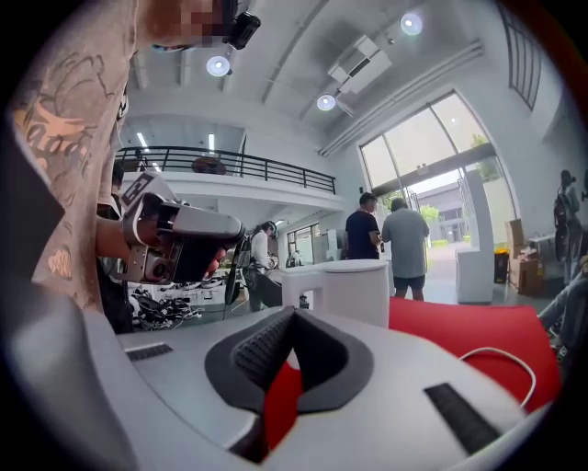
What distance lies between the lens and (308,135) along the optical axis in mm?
3937

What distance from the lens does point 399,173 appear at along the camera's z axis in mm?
2763

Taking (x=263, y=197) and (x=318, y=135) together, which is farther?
(x=318, y=135)

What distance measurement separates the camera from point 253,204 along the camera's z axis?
3.31 meters

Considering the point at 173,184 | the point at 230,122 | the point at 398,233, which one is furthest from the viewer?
the point at 230,122

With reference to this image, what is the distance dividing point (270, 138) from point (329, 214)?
2926mm

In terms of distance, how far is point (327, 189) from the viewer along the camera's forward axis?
4.06 metres

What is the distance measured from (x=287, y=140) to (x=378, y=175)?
2784 millimetres

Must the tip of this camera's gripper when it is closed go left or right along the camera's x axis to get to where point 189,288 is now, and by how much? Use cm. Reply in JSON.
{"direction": "left", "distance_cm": 199.0}

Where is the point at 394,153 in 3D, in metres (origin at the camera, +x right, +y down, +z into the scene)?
(2.547, -2.071, 2.794)

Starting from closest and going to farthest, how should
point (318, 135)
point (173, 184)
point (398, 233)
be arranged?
point (398, 233) < point (173, 184) < point (318, 135)

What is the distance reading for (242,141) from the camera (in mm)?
3728

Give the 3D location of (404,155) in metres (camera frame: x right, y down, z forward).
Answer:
(2.668, -1.925, 2.573)

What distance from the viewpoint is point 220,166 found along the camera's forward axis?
8.954 ft

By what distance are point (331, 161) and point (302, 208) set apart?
6.527ft

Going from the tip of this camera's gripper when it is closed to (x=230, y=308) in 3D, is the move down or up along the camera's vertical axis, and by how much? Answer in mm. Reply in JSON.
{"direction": "down", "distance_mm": 1244}

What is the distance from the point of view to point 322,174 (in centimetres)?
389.0

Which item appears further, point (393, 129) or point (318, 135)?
point (318, 135)

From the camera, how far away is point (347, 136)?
337.3cm

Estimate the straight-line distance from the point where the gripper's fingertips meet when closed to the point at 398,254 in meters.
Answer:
1.58

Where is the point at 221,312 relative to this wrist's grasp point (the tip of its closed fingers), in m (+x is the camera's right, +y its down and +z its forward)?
(-1.196, 1.235, 1.859)

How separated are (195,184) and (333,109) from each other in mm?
4318

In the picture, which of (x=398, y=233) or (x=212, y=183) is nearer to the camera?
(x=398, y=233)

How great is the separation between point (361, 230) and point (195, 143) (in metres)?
5.89

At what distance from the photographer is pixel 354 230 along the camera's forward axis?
144.4 cm

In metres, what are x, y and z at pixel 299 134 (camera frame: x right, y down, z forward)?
(0.165, -3.115, 3.803)

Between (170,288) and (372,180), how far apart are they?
17.505 feet
